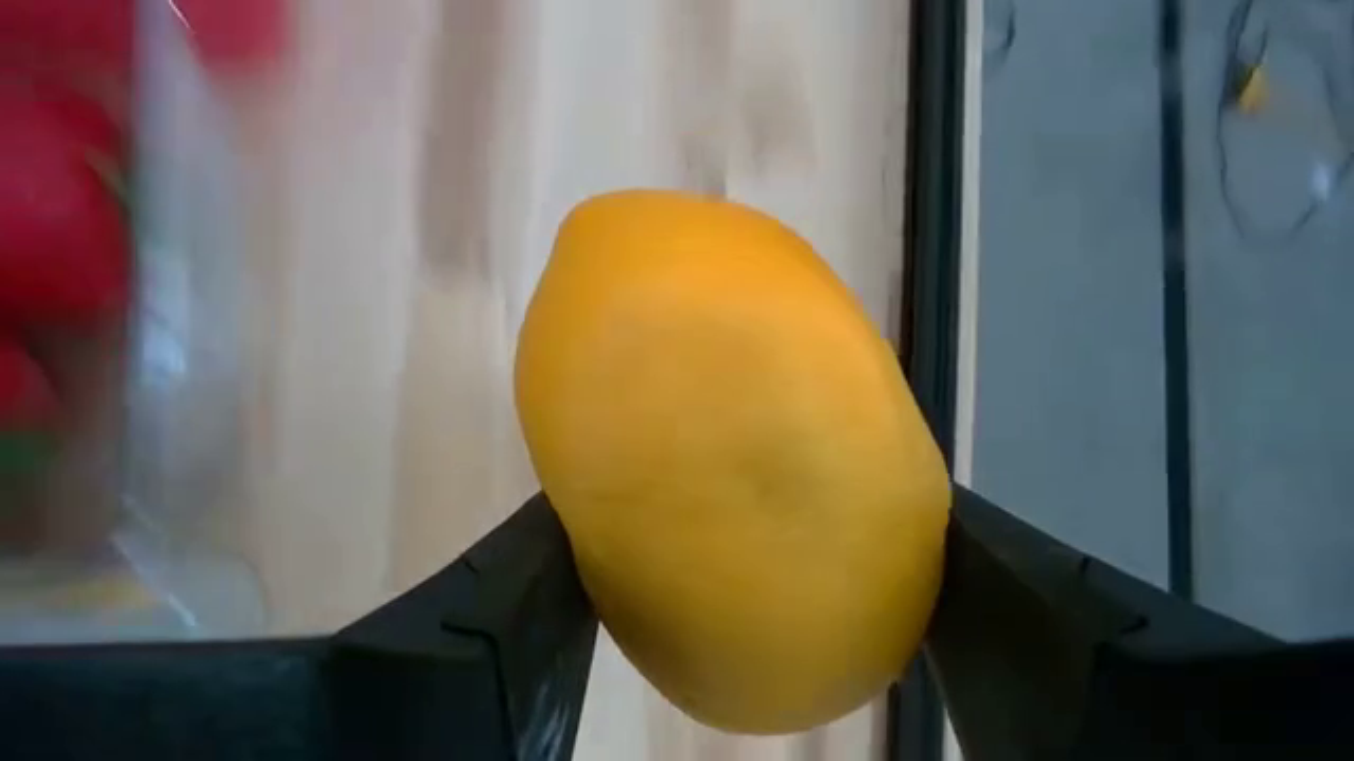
How long is the matte yellow lemon? Reply in plain English.
In the real world, the longest dimension of the matte yellow lemon is about 7.2 centimetres.
Work out how far the matte yellow lemon is from the camera's viewpoint. Reply in plain English.
The depth of the matte yellow lemon is 7.6 centimetres.
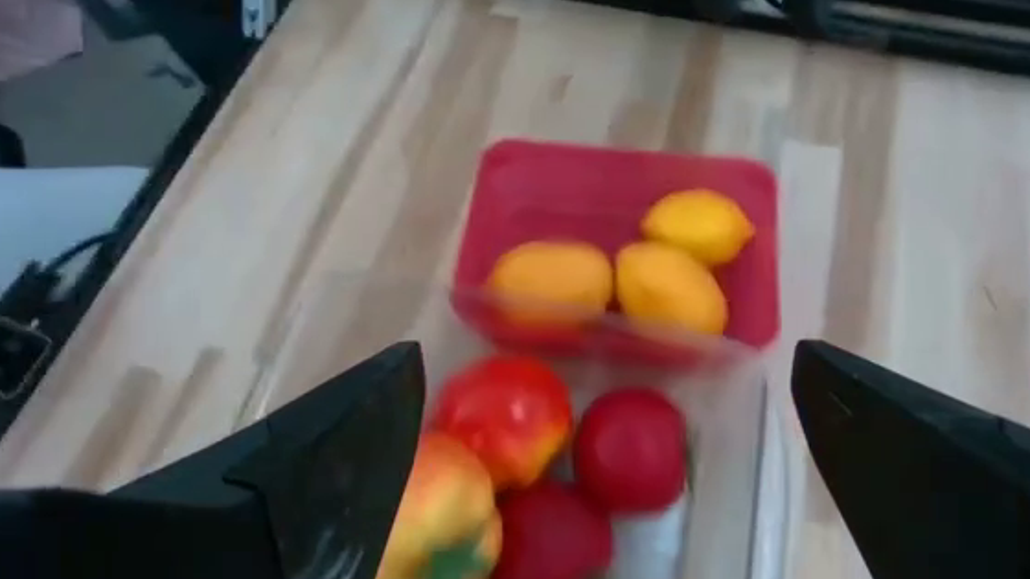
Work out how far the yellow lemon at 696,219 is from the camera's viewpoint. Reply in plain English.
The depth of the yellow lemon at 696,219 is 37.2 centimetres.
